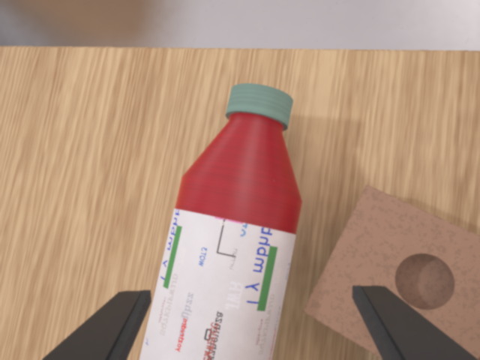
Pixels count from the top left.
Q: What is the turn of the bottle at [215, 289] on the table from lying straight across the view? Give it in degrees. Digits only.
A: 77
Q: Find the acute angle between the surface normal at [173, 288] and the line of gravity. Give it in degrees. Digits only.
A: 23
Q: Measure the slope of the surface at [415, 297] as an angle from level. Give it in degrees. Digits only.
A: 0
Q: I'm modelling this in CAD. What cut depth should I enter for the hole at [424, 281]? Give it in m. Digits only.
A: 0.010
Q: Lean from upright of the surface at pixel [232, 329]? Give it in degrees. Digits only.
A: 58
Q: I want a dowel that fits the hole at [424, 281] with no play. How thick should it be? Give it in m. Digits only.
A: 0.022
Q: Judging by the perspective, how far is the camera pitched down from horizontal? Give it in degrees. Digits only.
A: 71
